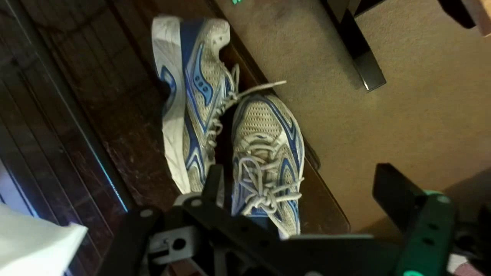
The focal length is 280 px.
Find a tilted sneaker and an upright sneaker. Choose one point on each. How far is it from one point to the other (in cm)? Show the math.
Tilted sneaker: at (191, 103), depth ≈ 39.0 cm
Upright sneaker: at (268, 145), depth ≈ 39.1 cm
Offset in the image plane ≈ 12.1 cm
Depth offset = 39.1 − 39.0 = 0.1 cm
Total distance = √(offset in the image plane² + depth offset²) = √(12.1² + 0.1²) = 12.1 cm
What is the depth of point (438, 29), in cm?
108.7
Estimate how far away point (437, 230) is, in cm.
9.0
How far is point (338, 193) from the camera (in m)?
1.23
